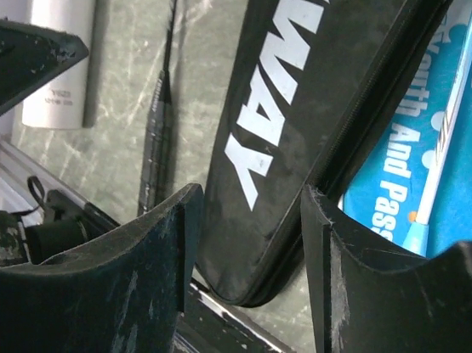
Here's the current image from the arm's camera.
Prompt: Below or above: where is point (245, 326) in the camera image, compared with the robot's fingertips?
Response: Below.

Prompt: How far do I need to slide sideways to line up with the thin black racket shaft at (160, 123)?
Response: Left: 10.2 centimetres.

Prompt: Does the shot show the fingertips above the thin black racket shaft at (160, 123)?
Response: No.

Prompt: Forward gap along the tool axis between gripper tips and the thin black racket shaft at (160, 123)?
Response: Around 17.8 centimetres.

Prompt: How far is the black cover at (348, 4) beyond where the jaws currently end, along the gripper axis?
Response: Around 13.9 centimetres.

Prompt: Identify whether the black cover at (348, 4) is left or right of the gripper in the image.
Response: Right.

